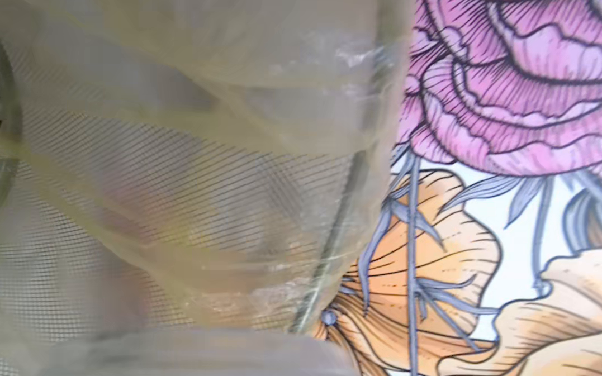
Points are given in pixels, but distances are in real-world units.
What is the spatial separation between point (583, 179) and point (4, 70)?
391 millimetres

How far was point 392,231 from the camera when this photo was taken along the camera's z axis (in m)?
0.322

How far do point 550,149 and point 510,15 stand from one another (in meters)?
0.076

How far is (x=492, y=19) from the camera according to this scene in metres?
0.274

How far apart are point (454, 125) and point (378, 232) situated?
85mm

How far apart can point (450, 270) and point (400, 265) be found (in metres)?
0.033

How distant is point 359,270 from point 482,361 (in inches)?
4.30

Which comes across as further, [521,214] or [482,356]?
[482,356]

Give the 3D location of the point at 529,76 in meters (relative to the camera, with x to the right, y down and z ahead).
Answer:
(0.125, -0.056, 0.274)

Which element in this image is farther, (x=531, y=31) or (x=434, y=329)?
(x=434, y=329)

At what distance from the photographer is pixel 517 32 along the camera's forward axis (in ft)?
0.890

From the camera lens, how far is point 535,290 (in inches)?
11.71

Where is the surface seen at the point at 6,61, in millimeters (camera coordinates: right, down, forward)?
(-219, -92, 253)

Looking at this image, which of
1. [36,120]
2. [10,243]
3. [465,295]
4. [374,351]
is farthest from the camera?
[374,351]

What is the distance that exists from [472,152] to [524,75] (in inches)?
1.81

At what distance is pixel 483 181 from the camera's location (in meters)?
0.294

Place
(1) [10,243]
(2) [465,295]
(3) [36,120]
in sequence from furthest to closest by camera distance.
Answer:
(2) [465,295] → (3) [36,120] → (1) [10,243]

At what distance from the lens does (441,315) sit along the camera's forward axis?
0.324m

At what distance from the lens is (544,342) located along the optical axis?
30.4cm

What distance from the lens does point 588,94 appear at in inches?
10.55

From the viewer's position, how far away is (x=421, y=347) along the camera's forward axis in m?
0.335

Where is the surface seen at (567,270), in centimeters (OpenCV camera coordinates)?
(16.4, 5.3, 28.9)

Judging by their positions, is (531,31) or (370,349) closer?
(531,31)
